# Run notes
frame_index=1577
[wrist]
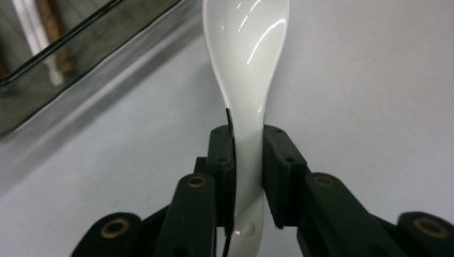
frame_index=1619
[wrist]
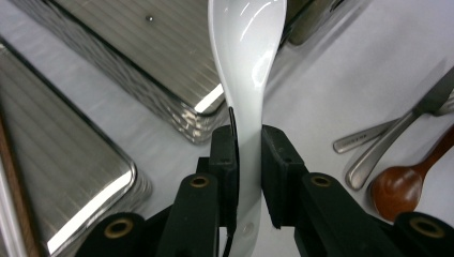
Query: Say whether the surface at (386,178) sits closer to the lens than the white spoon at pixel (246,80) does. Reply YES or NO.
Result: NO
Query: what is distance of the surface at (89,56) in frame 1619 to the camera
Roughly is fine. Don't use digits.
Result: twenty-one centimetres
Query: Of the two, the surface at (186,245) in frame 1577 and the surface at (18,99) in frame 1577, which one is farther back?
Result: the surface at (18,99) in frame 1577
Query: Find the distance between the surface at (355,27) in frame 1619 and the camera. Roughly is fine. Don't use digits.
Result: twenty-nine centimetres
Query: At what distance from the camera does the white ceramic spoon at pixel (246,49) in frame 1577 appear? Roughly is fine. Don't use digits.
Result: nine centimetres
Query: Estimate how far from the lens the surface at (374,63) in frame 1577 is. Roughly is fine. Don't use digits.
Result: fifteen centimetres
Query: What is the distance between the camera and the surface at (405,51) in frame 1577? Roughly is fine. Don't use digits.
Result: fifteen centimetres
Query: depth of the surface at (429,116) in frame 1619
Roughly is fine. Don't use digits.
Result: twenty-six centimetres
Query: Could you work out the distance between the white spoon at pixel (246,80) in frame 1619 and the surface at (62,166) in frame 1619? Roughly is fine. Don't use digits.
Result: eighteen centimetres
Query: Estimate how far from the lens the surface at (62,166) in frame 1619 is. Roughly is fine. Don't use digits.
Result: eighteen centimetres
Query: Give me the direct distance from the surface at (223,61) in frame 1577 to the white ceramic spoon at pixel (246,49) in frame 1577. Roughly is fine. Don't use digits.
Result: one centimetre
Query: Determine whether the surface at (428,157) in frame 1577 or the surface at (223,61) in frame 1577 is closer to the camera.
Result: the surface at (223,61) in frame 1577
